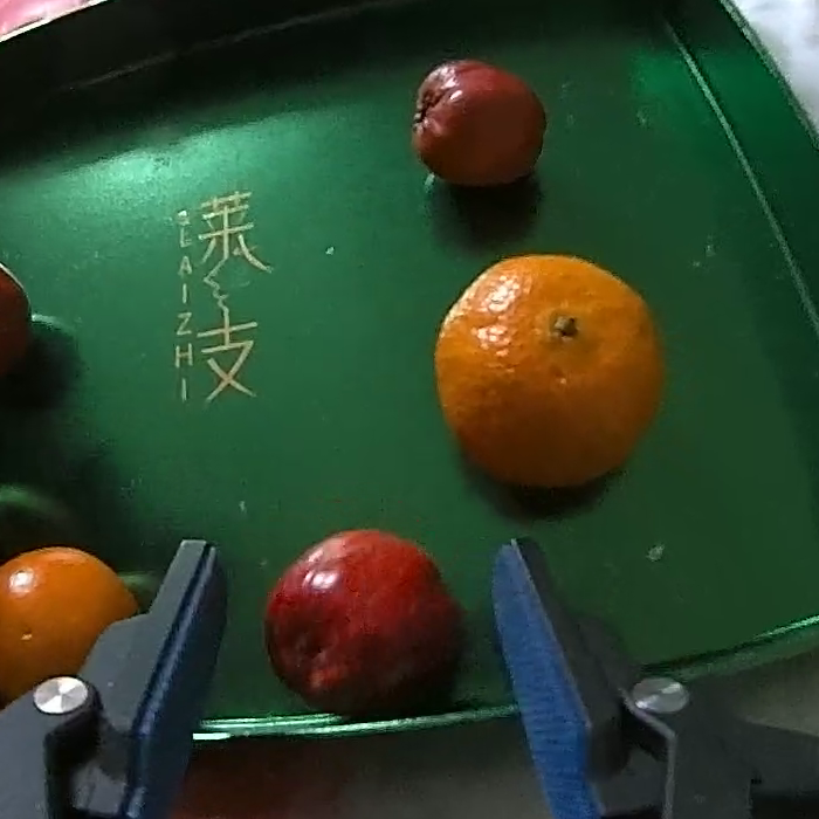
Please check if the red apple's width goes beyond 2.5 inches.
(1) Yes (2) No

(2)

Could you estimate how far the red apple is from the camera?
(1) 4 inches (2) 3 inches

(1)

